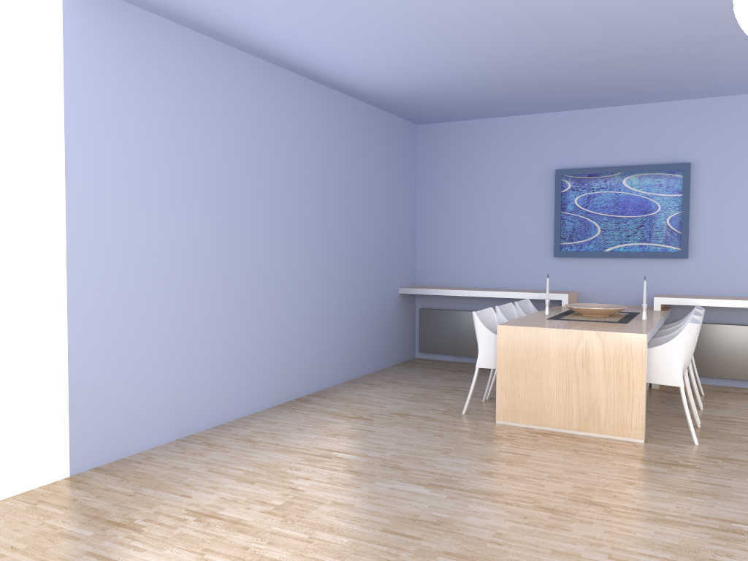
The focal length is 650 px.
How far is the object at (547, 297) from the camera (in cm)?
547.1
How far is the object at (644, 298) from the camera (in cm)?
511.3
